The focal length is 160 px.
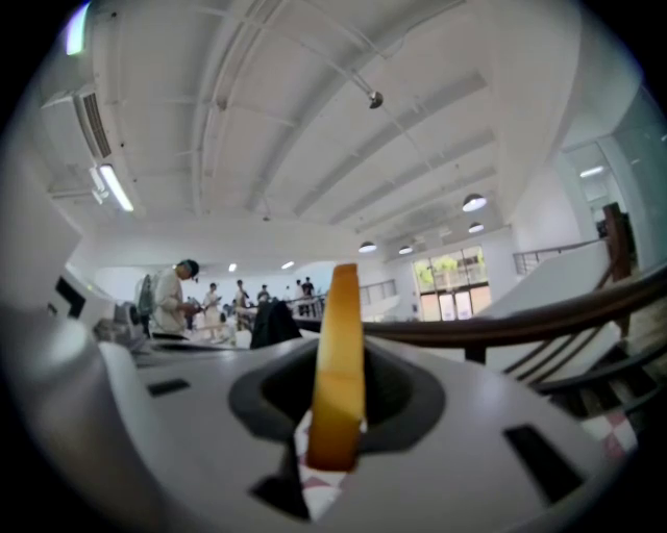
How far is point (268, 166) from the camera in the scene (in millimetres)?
2427

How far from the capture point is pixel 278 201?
3523 millimetres

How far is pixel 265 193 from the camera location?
286.8cm

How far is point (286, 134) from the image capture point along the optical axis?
6.306 ft

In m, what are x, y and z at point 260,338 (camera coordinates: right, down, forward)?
(-0.391, 0.379, 0.690)

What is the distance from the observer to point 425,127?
1907mm

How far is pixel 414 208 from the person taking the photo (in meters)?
4.146

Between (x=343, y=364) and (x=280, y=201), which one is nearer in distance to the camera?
(x=343, y=364)

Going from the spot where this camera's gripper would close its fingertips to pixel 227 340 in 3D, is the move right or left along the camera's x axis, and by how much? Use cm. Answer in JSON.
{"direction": "left", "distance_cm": 116.4}

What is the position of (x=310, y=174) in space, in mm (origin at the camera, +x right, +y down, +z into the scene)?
(-583, -1830, 2945)

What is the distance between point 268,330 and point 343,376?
62.9 cm

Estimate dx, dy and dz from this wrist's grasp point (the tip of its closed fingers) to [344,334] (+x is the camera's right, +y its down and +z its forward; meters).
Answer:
(0.011, -0.011, -0.019)

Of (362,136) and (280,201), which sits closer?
(362,136)

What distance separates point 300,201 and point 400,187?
2546 millimetres

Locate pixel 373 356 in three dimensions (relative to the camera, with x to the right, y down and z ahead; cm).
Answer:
(2.0, 5.2, 7.8)

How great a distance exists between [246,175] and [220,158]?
61.3 centimetres

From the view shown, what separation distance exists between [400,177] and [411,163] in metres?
0.458

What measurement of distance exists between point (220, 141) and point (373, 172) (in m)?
2.846

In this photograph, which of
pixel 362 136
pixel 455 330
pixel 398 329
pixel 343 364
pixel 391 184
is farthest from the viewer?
pixel 391 184

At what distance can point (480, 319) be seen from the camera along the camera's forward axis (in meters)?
0.281

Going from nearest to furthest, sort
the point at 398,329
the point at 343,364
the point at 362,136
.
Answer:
the point at 343,364
the point at 398,329
the point at 362,136

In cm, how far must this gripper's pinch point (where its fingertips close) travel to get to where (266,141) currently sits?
286.6

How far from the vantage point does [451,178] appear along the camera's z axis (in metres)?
3.047

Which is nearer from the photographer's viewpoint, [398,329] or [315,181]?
[398,329]

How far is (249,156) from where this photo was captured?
6.816 feet

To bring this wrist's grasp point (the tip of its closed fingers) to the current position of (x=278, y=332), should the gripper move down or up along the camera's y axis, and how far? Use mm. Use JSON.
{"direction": "down", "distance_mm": 230}

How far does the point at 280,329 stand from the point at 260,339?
21.1 centimetres
